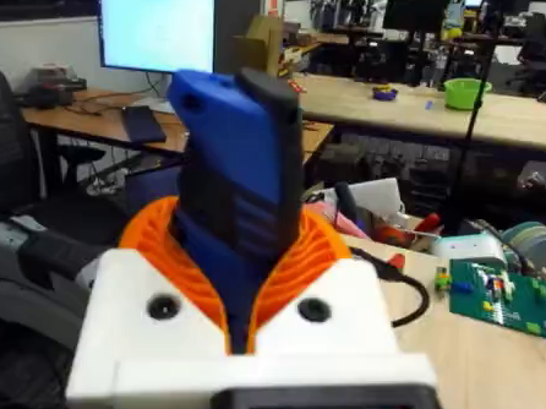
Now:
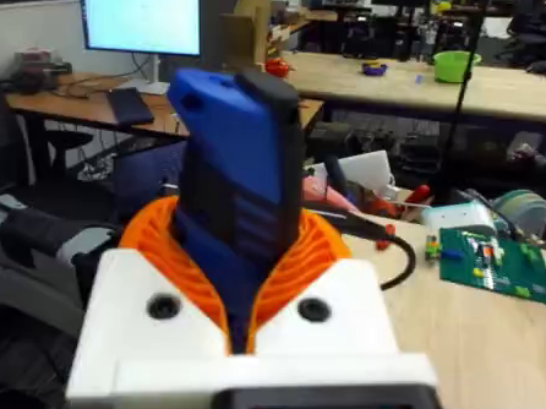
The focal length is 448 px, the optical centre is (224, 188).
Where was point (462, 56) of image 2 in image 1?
[473, 84]
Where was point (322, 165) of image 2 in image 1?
[332, 190]
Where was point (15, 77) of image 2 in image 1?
[31, 92]
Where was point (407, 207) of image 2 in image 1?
[416, 236]
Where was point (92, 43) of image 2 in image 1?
[108, 61]
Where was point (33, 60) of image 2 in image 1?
[49, 76]
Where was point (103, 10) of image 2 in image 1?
[120, 29]
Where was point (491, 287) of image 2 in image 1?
[501, 322]
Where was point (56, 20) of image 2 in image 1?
[73, 37]
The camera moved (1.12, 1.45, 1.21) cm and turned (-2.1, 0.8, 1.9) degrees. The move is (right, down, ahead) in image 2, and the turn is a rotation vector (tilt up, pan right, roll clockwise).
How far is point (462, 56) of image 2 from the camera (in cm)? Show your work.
In image 1: (473, 84)
Lens distortion: small
Without the rotation = (473, 84) rotated by (2.1, -0.8, -1.9) degrees = (463, 59)
Disparity in y = 59 - 56 = 3 px, too small to triangulate
Depth: about 228.9 cm
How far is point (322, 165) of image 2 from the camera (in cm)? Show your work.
In image 1: (332, 190)
Lens distortion: small
Without the rotation = (332, 190) rotated by (2.1, -0.8, -1.9) degrees = (325, 170)
Disparity in y = 170 - 165 = 5 px, too small to triangulate
Depth: about 114.1 cm
